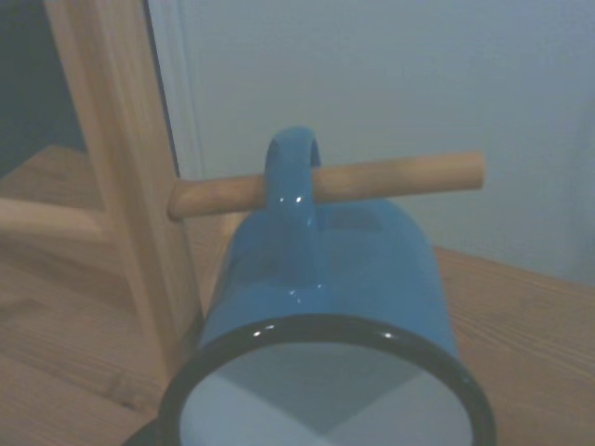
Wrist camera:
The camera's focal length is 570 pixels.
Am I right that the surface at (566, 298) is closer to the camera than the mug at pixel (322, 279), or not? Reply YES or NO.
NO.
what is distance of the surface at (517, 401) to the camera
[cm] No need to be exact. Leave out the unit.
36
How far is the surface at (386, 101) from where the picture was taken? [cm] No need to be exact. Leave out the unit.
74
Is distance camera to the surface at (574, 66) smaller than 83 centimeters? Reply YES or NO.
YES.
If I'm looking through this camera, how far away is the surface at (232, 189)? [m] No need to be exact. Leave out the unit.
0.14
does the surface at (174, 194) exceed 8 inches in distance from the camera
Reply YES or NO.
NO.
